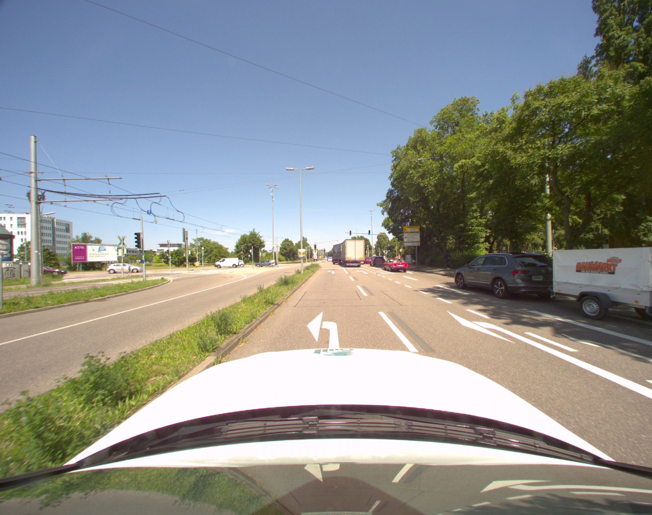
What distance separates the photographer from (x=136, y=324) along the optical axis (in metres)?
5.93

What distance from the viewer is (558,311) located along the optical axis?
6.66 meters

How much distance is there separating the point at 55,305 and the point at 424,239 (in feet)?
124

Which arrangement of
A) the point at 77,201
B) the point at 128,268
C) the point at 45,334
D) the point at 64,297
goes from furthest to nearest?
the point at 128,268, the point at 77,201, the point at 64,297, the point at 45,334

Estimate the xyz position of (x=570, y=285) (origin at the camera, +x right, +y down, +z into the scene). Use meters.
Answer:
(6.37, 0.78, 6.47)

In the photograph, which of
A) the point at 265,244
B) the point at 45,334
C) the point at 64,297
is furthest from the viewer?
the point at 265,244

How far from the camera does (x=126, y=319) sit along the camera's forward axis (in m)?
6.59

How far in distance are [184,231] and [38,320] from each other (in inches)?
1362

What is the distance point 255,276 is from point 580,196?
901 inches

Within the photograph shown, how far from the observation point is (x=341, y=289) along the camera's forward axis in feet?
37.4

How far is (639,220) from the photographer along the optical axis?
22364 mm

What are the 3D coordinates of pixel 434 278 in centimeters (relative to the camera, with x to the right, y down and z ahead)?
(707, 151, 1663)

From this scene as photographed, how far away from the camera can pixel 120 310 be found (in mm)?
7989

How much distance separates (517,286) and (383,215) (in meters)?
24.6

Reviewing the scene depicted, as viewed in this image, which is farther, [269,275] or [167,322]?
[269,275]

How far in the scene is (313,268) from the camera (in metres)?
26.3

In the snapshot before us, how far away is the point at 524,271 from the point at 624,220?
2664cm

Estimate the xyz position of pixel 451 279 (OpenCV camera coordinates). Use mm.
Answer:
(7918, 1503, 15927)

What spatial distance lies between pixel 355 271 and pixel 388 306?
16913 mm

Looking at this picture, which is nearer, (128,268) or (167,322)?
(167,322)

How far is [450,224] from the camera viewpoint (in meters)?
25.6

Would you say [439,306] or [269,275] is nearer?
[439,306]

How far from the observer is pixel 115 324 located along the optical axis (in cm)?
620
